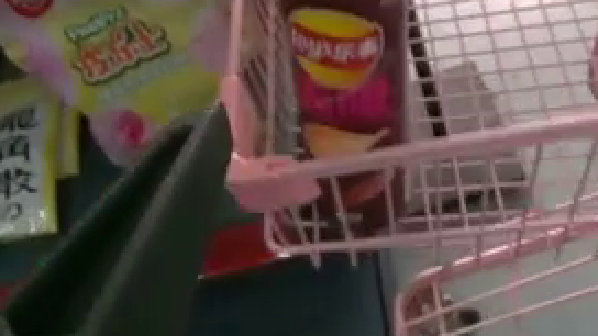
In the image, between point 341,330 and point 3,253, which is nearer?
point 3,253

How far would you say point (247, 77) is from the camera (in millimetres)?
437

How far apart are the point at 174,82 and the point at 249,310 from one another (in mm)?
492

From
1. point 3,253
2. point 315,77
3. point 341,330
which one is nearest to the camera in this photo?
point 315,77

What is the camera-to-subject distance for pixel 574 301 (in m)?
1.02

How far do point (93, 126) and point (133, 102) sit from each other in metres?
0.05

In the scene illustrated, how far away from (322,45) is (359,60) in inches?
0.77

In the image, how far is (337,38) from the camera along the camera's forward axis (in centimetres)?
33.7

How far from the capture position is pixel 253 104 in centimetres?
43.3

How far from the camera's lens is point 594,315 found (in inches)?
39.53

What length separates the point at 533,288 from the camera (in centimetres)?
104.3

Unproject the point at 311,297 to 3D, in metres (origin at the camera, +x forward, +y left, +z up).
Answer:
(1.010, -0.021, -0.178)

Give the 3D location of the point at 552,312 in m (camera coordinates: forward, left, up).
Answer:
(1.023, -0.375, -0.217)

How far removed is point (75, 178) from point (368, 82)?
43.4 centimetres

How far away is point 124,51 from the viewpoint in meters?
0.60

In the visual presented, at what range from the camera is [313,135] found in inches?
15.77
